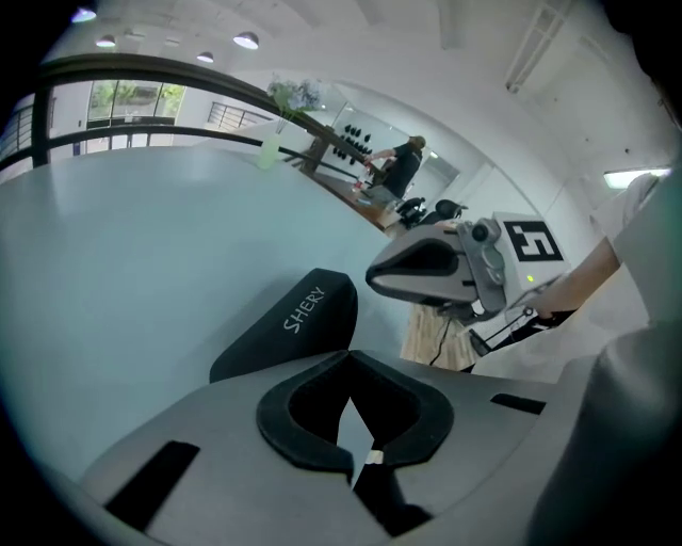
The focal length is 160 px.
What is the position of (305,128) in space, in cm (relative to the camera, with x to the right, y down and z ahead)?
(-23.7, -82.2, 73.3)

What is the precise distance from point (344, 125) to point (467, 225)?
5.589 metres

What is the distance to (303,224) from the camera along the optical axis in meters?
0.324

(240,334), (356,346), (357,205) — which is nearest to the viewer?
(240,334)

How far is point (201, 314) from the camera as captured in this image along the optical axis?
11.4cm

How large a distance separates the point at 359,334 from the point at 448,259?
0.456 feet

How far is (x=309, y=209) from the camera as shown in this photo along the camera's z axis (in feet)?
1.298

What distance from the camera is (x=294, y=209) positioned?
353 mm

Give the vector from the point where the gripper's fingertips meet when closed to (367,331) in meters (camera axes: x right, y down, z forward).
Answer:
(0.020, 0.029, 0.104)

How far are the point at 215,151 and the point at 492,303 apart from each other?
74.1cm

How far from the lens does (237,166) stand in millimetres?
362

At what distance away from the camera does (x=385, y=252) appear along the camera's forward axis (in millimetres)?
154

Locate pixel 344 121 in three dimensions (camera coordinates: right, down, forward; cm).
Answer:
(-5.4, -436.8, 367.4)

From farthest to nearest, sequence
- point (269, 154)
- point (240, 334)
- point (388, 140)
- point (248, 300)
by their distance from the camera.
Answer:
point (388, 140)
point (269, 154)
point (248, 300)
point (240, 334)

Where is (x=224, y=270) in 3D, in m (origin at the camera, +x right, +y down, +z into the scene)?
(-0.138, -0.001, 0.157)

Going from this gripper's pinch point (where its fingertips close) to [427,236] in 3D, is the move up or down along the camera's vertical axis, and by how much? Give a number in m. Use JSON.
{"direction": "up", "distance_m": 0.091}

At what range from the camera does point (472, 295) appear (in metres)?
0.123

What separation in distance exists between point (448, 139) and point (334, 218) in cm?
445.5

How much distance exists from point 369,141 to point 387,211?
4.080m

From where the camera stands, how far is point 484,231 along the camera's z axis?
0.404 ft

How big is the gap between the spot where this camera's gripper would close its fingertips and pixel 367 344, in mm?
97

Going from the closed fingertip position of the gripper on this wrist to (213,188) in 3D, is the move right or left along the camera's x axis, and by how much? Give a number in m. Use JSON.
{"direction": "left", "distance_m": 0.268}

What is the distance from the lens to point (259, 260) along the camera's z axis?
0.196 metres

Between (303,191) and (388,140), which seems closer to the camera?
(303,191)

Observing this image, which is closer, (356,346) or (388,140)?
(356,346)

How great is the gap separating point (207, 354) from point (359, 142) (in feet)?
17.590

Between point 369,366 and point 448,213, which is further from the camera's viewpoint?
point 448,213
